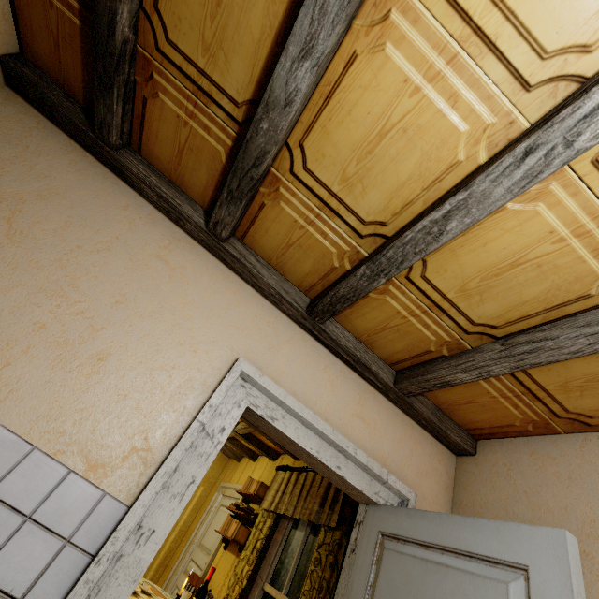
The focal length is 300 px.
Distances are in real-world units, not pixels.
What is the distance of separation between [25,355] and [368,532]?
209 centimetres

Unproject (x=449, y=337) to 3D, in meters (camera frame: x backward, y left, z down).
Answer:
(-1.81, -0.91, 0.23)

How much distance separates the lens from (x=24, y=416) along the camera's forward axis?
1271 millimetres

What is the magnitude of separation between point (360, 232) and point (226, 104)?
0.91 m

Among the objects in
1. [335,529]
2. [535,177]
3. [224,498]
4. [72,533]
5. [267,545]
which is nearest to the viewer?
[535,177]

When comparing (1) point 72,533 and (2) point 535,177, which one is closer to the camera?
(2) point 535,177

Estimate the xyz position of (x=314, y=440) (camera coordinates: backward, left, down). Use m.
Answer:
(-1.87, -0.10, 0.88)

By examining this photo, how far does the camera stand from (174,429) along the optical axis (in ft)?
5.00

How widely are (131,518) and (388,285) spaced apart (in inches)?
65.4

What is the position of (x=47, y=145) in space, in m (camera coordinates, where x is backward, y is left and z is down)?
(-1.82, 1.54, -0.94)

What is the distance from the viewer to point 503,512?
75.2 inches

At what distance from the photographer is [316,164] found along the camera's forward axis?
1462 mm

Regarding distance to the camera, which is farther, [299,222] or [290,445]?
[290,445]

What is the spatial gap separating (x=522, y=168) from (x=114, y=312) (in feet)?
6.35

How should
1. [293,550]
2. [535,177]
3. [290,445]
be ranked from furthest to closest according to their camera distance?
[293,550] → [290,445] → [535,177]

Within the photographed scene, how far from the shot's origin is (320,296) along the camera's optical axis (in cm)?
198

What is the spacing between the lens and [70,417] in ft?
4.40

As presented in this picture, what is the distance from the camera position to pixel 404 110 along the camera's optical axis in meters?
1.17

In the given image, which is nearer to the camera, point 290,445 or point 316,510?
point 290,445

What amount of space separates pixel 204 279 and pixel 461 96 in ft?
5.31

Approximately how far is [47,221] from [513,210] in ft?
7.54

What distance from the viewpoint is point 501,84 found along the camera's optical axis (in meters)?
1.00

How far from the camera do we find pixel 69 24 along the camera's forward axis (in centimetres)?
154
